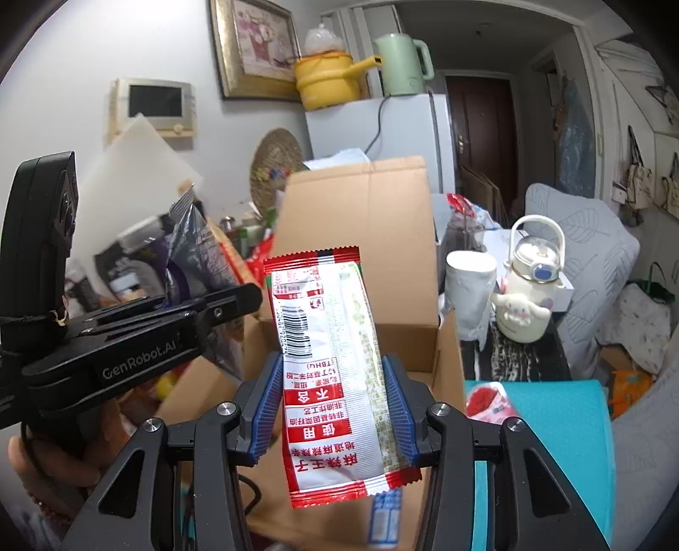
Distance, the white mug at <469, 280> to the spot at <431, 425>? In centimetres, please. 30.0 centimetres
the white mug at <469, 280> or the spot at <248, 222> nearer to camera The white mug at <469, 280>
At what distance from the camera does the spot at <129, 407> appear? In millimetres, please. 256 millimetres
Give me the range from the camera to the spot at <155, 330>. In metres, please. 0.075 metres
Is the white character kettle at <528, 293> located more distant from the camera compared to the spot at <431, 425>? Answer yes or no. Yes
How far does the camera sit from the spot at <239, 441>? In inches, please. 2.6 inches
